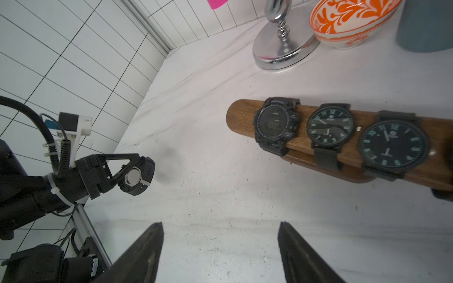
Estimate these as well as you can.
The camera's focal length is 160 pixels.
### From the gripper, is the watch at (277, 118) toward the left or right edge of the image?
right

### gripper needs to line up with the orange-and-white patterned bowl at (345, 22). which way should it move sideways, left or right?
right

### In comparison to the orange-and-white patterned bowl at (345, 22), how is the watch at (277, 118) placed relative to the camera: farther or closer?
closer

